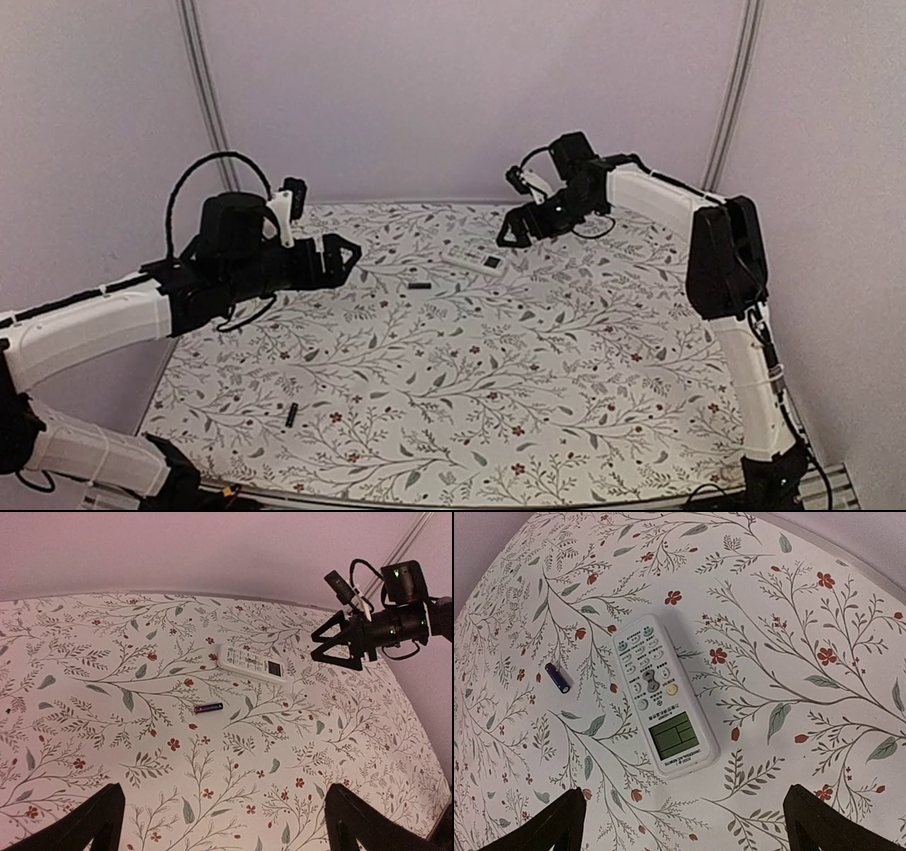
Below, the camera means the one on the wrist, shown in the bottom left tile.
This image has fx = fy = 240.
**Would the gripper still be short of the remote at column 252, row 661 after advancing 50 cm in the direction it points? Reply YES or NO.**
NO

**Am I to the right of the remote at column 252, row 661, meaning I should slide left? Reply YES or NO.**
NO

